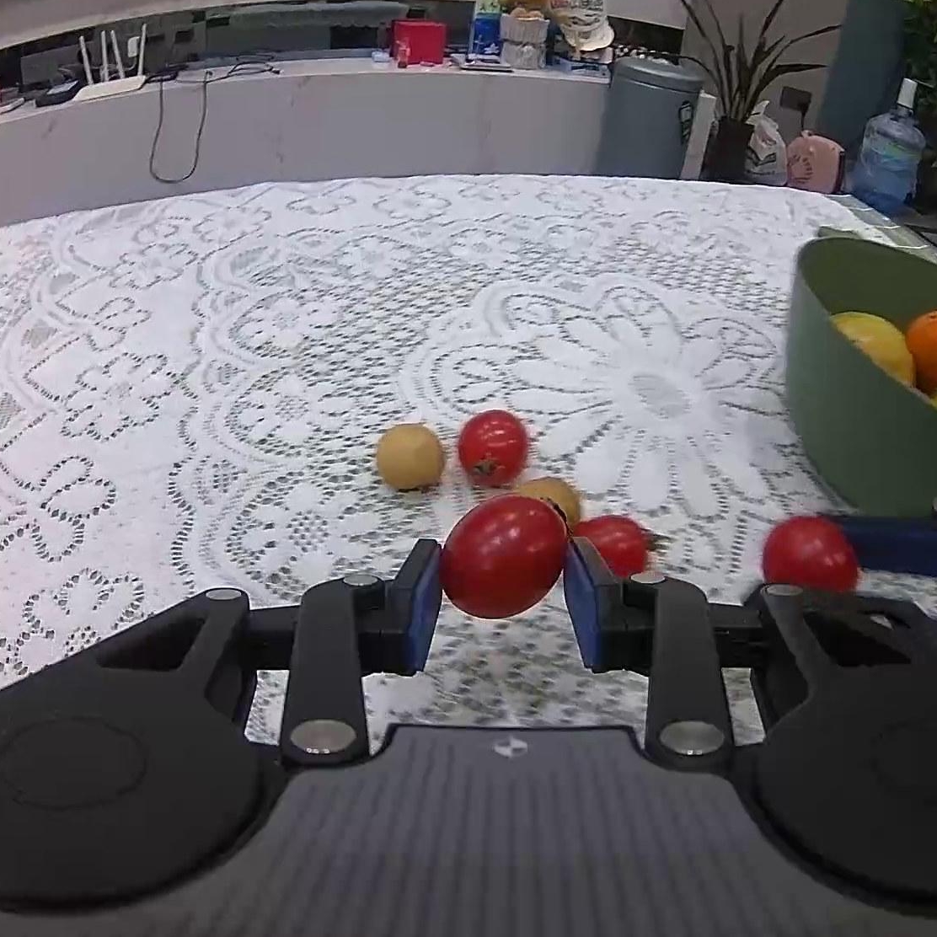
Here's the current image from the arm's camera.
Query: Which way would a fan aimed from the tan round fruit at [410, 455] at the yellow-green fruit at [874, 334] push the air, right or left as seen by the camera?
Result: right
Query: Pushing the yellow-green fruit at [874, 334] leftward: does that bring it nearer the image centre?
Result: yes
